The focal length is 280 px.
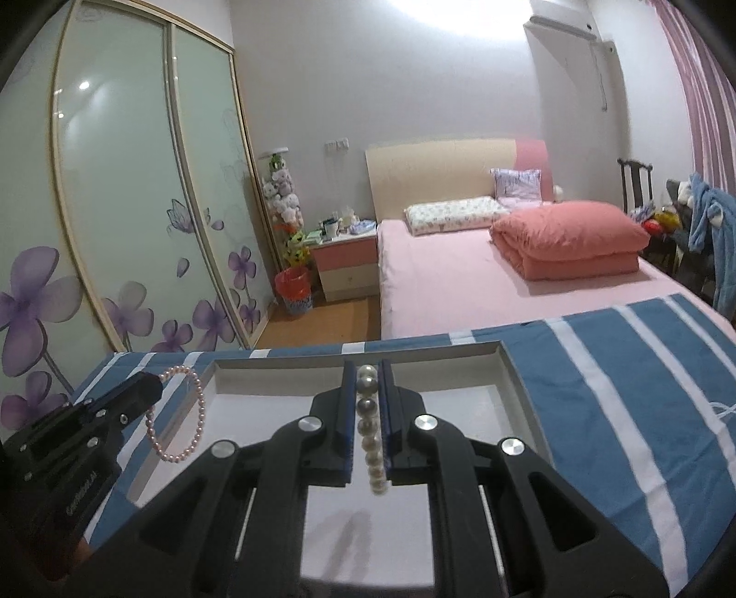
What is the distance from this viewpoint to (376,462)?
11.3 cm

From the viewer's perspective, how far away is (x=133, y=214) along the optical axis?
84.1cm

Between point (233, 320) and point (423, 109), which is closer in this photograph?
point (233, 320)

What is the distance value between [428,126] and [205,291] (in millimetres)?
1861

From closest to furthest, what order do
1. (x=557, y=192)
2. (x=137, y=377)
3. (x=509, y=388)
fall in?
1. (x=137, y=377)
2. (x=509, y=388)
3. (x=557, y=192)

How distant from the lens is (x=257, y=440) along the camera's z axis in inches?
8.94

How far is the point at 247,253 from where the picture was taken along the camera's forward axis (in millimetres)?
1810

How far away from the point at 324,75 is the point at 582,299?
215.7 cm

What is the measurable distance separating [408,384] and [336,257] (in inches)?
67.44

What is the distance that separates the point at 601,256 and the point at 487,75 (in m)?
1.696

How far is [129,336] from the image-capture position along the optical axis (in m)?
0.792

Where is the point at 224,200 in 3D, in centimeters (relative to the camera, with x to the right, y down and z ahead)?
(-89.8, -63.0, 154.8)

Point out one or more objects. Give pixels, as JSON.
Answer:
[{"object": "white pearl bracelet", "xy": [370, 442]}]

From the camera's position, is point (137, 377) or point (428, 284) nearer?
point (137, 377)

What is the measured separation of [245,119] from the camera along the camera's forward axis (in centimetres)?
175.3

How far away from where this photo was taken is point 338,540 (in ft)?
0.457

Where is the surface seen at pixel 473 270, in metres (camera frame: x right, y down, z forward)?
(0.459, -0.129, 1.160)

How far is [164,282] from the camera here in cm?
104.1
